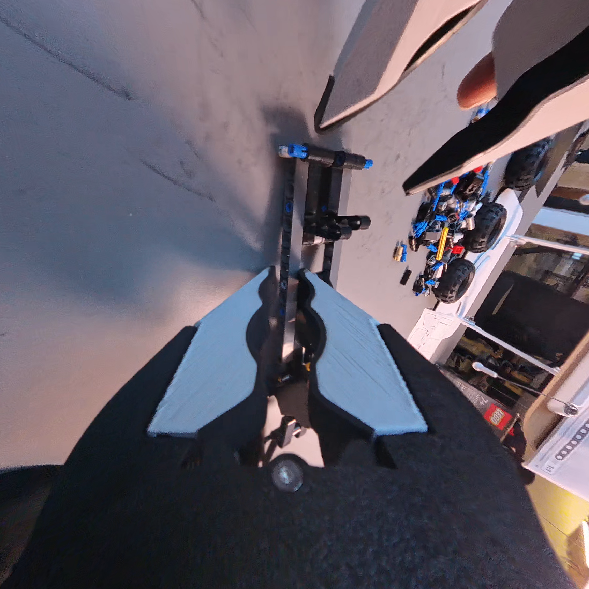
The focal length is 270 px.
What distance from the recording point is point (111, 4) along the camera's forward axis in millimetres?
76

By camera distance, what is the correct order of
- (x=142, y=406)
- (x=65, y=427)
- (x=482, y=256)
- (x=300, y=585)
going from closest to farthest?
(x=300, y=585), (x=142, y=406), (x=65, y=427), (x=482, y=256)

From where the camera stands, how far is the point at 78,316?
0.10 metres

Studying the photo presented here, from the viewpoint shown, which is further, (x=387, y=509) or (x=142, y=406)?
(x=142, y=406)

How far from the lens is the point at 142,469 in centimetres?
5.5

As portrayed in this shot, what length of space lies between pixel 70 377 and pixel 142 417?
0.07 meters

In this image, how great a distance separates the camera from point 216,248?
128 millimetres

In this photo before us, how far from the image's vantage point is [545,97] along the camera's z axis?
0.09 meters

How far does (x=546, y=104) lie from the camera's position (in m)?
0.09

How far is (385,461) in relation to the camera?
0.06 m

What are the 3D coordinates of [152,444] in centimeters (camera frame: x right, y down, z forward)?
(-3.1, 3.3, 5.9)

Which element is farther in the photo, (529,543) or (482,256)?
(482,256)

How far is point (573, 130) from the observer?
16.64 inches

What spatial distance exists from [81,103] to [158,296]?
69 millimetres

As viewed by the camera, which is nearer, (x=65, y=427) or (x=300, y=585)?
(x=300, y=585)

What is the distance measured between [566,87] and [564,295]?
2.57 m

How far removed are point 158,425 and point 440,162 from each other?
0.439ft

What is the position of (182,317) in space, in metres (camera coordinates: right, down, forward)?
(-0.055, 0.011, 0.133)

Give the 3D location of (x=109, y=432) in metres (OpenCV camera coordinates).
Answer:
(-0.042, 0.032, 0.061)

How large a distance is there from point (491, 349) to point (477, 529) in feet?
8.02

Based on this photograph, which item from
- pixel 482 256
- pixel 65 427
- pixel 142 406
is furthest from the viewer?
pixel 482 256

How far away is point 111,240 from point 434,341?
0.45 metres

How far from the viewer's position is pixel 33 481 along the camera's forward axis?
0.367 feet
